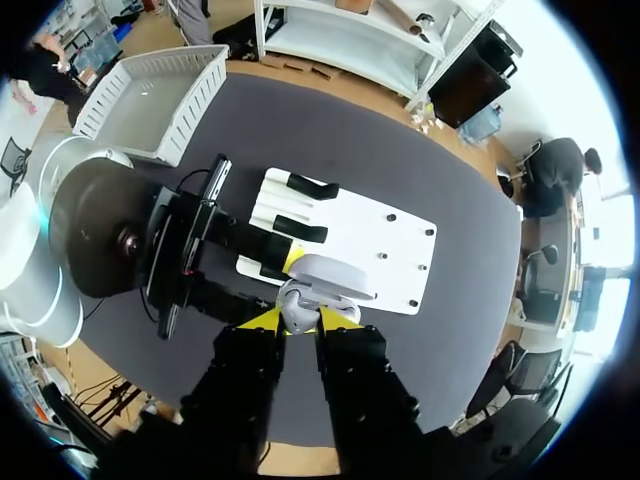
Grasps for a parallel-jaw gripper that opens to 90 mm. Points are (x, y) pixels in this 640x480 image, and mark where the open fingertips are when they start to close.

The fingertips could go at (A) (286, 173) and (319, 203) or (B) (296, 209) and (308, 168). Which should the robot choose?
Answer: B

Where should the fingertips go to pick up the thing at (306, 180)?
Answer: [[306, 204], [314, 177]]

